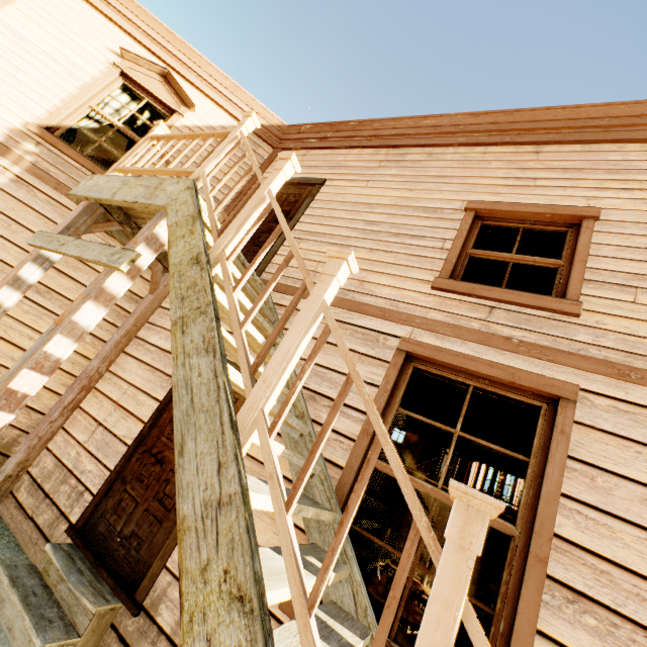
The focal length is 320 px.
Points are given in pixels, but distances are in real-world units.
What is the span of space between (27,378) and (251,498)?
2124 millimetres

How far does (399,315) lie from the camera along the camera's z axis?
3361 millimetres

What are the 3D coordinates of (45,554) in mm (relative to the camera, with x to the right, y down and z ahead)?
(-2485, 2068, 2896)

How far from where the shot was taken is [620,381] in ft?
8.11

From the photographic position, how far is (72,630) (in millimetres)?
2459

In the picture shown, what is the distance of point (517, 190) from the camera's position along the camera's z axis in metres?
3.81

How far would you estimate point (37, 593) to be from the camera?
2.59m

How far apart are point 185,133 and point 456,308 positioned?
3.63 metres

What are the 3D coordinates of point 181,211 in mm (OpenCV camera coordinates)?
(-1161, -913, 2645)

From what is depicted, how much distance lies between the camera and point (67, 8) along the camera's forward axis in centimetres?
527

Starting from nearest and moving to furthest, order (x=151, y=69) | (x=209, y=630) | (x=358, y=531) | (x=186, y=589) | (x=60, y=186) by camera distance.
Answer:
(x=209, y=630)
(x=186, y=589)
(x=358, y=531)
(x=60, y=186)
(x=151, y=69)

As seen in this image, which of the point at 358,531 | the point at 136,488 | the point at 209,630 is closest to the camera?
the point at 209,630

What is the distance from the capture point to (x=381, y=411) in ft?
9.48

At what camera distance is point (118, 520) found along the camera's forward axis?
123 inches

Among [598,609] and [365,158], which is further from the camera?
[365,158]

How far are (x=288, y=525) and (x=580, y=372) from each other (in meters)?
2.60

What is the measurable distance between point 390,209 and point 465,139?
5.07 ft

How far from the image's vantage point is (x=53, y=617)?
8.10 ft

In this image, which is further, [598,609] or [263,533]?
[263,533]

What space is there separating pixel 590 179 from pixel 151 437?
5.61 metres

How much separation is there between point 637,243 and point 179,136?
16.2 ft

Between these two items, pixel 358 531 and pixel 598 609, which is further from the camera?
pixel 358 531

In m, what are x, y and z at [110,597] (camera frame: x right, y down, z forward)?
(-1.76, 2.28, 2.68)
